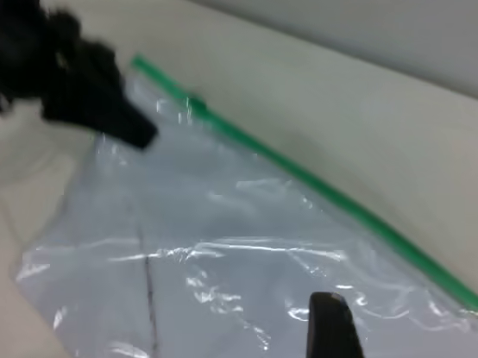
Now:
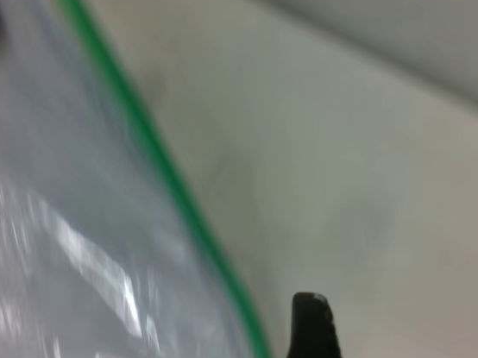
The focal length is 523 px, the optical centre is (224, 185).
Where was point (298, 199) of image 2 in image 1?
[429, 217]
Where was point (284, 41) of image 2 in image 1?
[393, 82]
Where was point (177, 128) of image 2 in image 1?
[313, 166]
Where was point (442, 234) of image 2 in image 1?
out of view
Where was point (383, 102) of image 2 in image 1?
out of view
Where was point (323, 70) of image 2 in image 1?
[432, 104]
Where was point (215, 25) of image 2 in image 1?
[329, 74]
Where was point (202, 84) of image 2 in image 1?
[327, 127]
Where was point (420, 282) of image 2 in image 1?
out of view
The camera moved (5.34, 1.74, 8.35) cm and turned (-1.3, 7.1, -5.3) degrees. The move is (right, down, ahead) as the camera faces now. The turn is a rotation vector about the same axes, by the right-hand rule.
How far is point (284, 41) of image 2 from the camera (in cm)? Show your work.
Same point in image 1: (393, 82)
Lens distortion: small
Corrected for the turn = (393, 82) rotated by (1.3, -7.1, 5.3) degrees = (333, 86)
Shift in x = 333 − 284 = 49 px
Pixels from centre = 333 − 224 = 109 px
Depth = (focal length × move right − pixels from centre × move ahead) / shift = (523 × 5.34 − 109 × 8.35) / 49 = (2792.82 − 910.15) / 49 = 1882.67 / 49 = 38.4 cm
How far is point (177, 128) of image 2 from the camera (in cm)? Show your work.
Same point in image 1: (313, 166)
Lens distortion: small
Corrected for the turn = (313, 166) rotated by (1.3, -7.1, 5.3) degrees = (249, 160)
Shift in x = 249 − 177 = 72 px
Pixels from centre = 249 − 224 = 25 px
Depth = (focal length × move right − pixels from centre × move ahead) / shift = (523 × 5.34 − 25 × 8.35) / 72 = (2792.82 − 208.75) / 72 = 2584.07 / 72 = 35.9 cm
